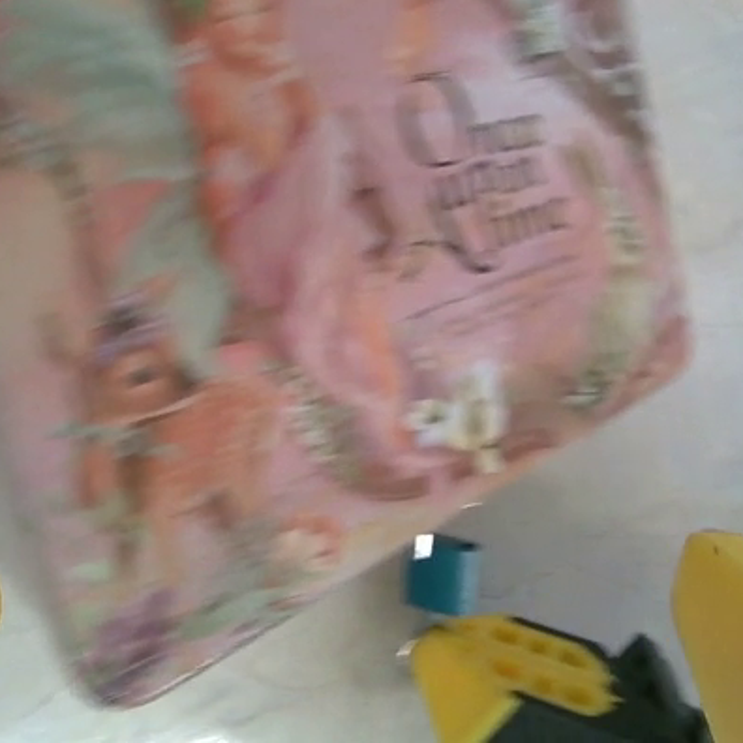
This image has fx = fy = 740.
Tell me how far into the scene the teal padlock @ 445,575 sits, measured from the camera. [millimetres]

Somewhere near 251 mm.

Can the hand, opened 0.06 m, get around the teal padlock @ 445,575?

yes

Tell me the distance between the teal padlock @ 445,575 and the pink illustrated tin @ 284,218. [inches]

Roughly 5.7 in in a straight line.

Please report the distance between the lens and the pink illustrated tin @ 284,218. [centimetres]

Looks like 17.9 cm.

